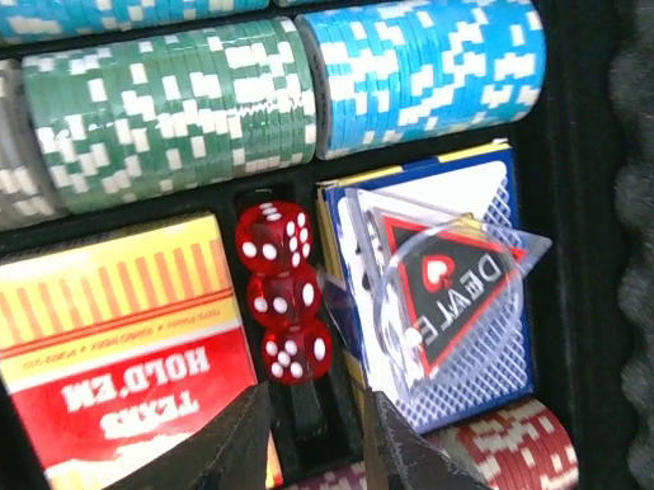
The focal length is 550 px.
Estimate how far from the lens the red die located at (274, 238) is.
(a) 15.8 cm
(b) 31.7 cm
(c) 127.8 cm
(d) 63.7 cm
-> a
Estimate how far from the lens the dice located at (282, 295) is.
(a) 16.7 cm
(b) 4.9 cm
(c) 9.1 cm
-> a
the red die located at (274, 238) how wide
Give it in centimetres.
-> 2.2 cm.
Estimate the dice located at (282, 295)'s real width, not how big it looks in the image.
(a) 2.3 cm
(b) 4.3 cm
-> a
